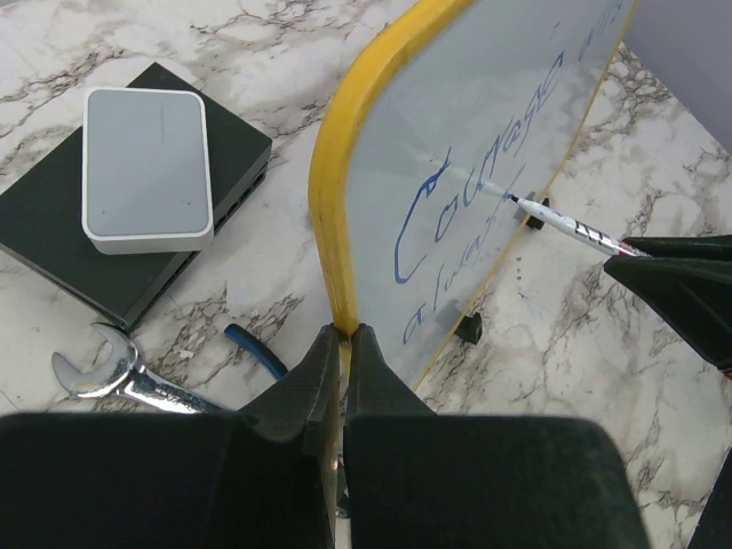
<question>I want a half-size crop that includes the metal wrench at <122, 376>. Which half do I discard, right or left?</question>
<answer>right</answer>
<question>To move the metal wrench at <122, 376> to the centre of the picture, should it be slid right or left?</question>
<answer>right</answer>
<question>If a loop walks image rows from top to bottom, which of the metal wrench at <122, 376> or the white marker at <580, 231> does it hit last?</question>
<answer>the metal wrench</answer>
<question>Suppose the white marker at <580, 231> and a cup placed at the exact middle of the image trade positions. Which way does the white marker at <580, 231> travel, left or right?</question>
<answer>left</answer>
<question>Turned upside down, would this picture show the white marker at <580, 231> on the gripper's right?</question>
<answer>no</answer>
